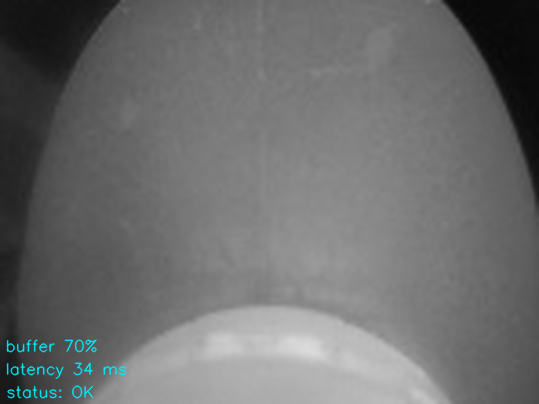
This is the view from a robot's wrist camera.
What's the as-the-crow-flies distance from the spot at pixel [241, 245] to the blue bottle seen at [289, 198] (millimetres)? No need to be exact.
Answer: 7
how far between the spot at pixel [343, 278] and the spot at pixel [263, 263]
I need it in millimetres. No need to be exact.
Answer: 8
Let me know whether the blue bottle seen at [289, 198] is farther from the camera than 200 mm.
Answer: nope
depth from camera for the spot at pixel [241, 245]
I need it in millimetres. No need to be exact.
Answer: 76
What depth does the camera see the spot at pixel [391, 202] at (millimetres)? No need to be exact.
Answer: 79
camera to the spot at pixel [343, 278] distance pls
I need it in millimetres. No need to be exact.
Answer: 75
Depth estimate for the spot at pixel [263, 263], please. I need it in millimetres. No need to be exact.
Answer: 75
